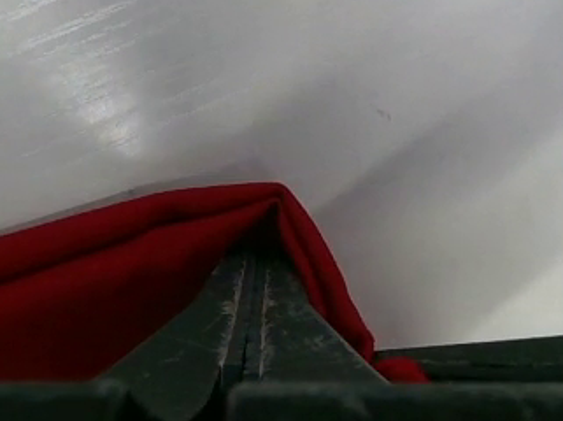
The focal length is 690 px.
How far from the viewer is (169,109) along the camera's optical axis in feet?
0.426

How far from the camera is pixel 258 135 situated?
0.143m

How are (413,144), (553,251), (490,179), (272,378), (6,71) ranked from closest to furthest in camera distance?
(272,378)
(6,71)
(413,144)
(490,179)
(553,251)

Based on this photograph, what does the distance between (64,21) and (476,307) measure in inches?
5.88

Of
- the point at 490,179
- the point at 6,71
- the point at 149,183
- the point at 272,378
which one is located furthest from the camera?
the point at 490,179

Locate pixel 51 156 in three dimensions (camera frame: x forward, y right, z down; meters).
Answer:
(0.121, -0.041, -0.009)

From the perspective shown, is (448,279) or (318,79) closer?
(318,79)

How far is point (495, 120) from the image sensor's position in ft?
0.599

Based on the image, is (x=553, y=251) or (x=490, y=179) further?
(x=553, y=251)

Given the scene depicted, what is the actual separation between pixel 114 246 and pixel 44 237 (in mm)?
13

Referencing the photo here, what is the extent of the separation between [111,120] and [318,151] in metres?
0.049

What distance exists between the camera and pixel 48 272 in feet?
0.410

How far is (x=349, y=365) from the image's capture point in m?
0.083

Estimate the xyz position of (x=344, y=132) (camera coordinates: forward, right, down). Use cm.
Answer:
(15.6, 1.4, -1.8)

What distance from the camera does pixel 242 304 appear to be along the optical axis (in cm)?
10.7

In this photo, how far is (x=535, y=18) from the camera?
0.177 meters

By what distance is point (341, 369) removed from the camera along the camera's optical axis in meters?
0.082

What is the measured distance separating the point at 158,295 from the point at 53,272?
2.1cm

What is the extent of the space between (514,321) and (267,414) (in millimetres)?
208

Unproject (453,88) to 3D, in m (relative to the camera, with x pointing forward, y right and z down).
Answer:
(0.170, 0.043, -0.030)

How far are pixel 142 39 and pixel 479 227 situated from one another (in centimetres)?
11.6

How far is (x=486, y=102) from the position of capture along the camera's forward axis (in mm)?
178
